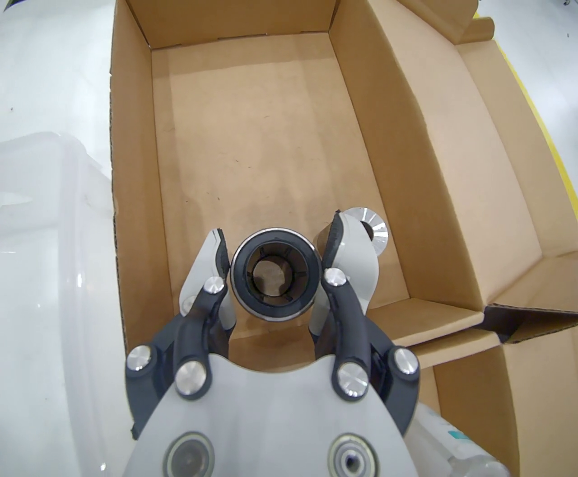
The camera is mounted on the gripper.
> Ranking the spot at <426, 209> and the spot at <212, 155> by distance from the camera, which comes out farther? Reply in plain English.
Between the spot at <426, 209> and the spot at <212, 155>, the greater distance from the camera belongs to the spot at <212, 155>.
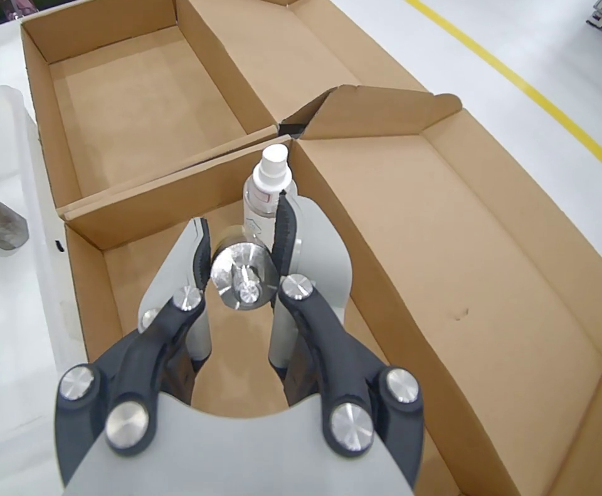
> Ranking the spot at <501, 125> and the spot at <294, 89> by distance from the camera, which comes out farther? Reply in plain English.
Between the spot at <501, 125> and the spot at <294, 89>, the greater distance from the camera belongs to the spot at <501, 125>.
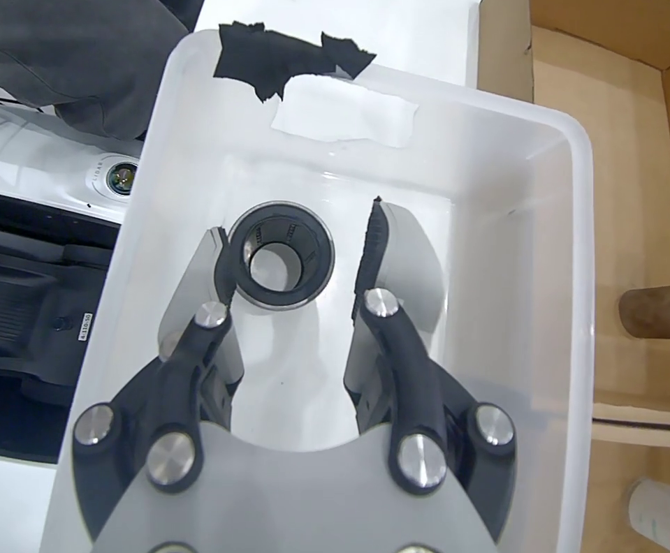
> Ranking the spot at <488, 301> and the spot at <588, 450> by distance from the camera, which comes out farther? Reply in plain English.
Between the spot at <488, 301> and the spot at <588, 450>, the greater distance from the camera belongs to the spot at <488, 301>.
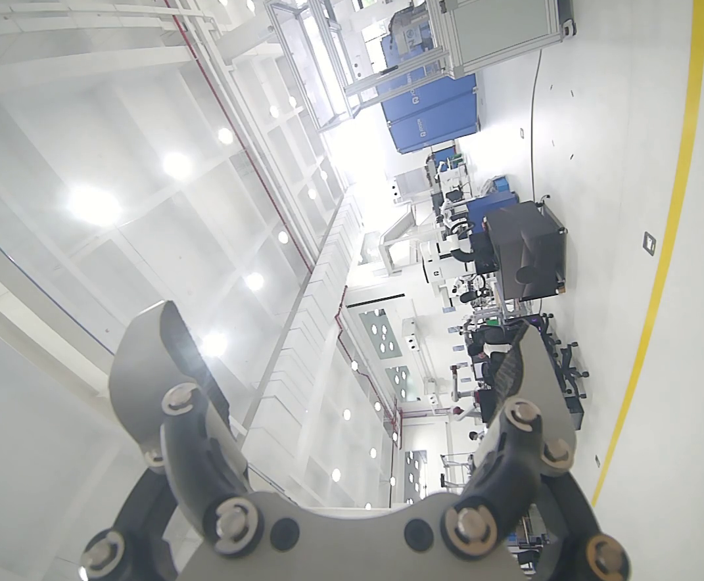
> Ranking the spot at <52, 537> and the spot at <142, 102> by distance from the camera, which comes out farther? Reply in plain English.
Between the spot at <52, 537> and the spot at <142, 102>, the greater distance from the camera belongs to the spot at <142, 102>.
